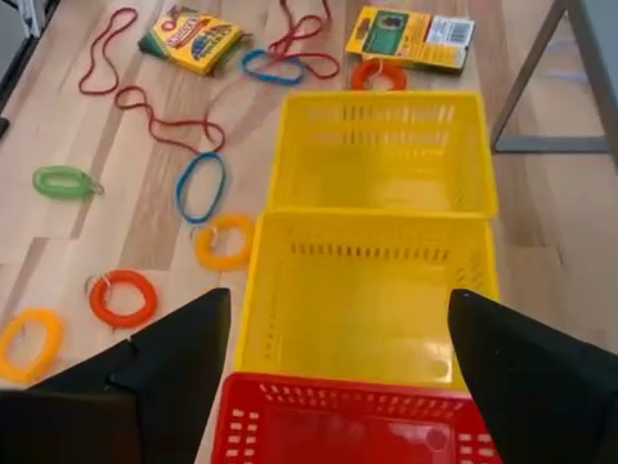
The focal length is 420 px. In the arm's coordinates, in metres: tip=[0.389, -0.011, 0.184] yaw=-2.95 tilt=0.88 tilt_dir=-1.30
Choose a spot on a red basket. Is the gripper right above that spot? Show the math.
Red basket: at (292, 420)
Spot straight below the gripper: (344, 393)
Error right in the picture ≈ -0.034 m
Error up in the picture ≈ -0.009 m
Picture right, in the arm's axes = (cos(yaw), sin(yaw)) = (cos(-2.95), sin(-2.95)) = (-0.982, -0.190)
Picture up, in the arm's axes = (-sin(yaw), cos(yaw)) = (0.190, -0.982)
Move = error right × picture right + error up × picture up = -0.034 × (-0.982, -0.190) + (-0.009) × (0.190, -0.982) = (0.032, 0.015) m
New position = tip + move = (0.389, -0.011) + (0.032, 0.015) = (0.421, 0.004) m
Length of the move = √(0.032² + 0.015²) = 0.035 m
Lined up (within 0.02 m)? 0.035 ≥ 0.02, so no
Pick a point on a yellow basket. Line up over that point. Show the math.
Yellow basket: at (384, 150)
Spot straight below the gripper: (344, 393)
Error right in the picture ≈ 0.045 m
Error up in the picture ≈ 0.206 m
Picture right, in the arm's axes = (cos(yaw), sin(yaw)) = (cos(-2.95), sin(-2.95)) = (-0.982, -0.190)
Picture up, in the arm's axes = (-sin(yaw), cos(yaw)) = (0.190, -0.982)
Move = error right × picture right + error up × picture up = 0.045 × (-0.982, -0.190) + 0.206 × (0.190, -0.982) = (-0.005, -0.211) m
New position = tip + move = (0.389, -0.011) + (-0.005, -0.211) = (0.384, -0.222) m
Length of the move = √((-0.005)² + (-0.211)²) = 0.211 m
Lined up already (within 0.02 m)? 0.211 ≥ 0.02, so no
